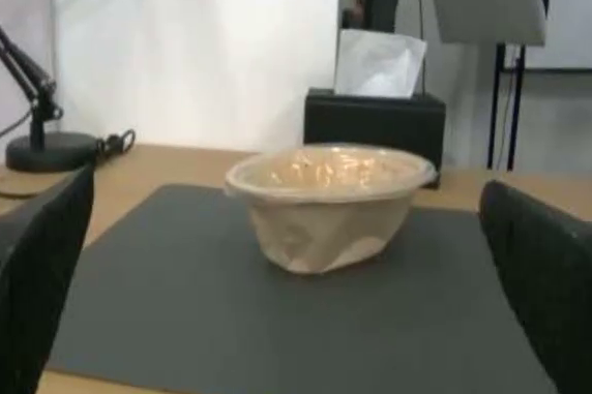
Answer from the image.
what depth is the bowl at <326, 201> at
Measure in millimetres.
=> 406 mm
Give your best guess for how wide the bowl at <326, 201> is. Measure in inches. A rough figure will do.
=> 6 in
